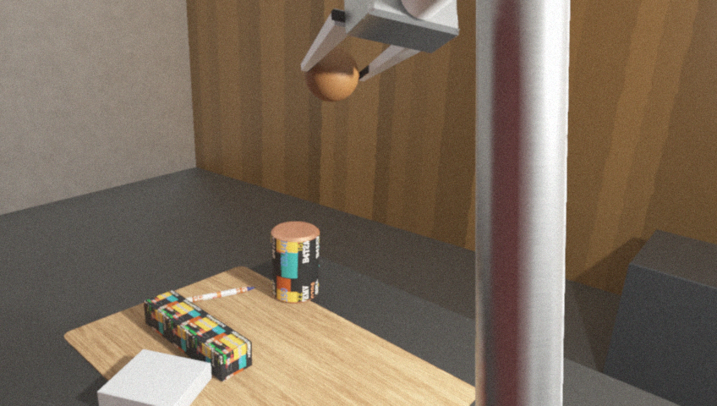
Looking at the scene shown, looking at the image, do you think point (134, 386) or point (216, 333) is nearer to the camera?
point (134, 386)

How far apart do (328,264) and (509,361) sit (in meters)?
0.725

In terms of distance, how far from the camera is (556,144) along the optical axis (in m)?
0.244

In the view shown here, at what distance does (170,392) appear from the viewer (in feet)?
1.949

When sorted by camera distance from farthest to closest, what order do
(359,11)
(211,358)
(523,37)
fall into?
1. (211,358)
2. (359,11)
3. (523,37)

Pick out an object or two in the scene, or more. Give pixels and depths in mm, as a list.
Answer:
- box [199, 334]: 677 mm
- can [295, 261]: 800 mm
- ball [333, 76]: 626 mm
- pen [220, 293]: 832 mm

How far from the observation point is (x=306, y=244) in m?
0.796

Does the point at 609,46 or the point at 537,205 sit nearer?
the point at 537,205

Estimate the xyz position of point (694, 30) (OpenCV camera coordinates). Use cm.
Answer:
(148.2, -75.9, 236.7)

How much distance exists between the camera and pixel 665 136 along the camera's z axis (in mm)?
2535

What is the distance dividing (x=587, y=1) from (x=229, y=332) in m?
2.551

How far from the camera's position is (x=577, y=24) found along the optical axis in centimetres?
263.4

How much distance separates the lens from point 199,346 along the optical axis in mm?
666

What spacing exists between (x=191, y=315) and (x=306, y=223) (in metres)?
0.225

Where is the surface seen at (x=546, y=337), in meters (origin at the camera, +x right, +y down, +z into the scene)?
(0.088, 0.063, 0.251)

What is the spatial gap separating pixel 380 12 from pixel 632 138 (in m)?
2.519

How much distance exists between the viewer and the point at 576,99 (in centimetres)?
272.6

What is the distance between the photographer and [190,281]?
2.775 meters
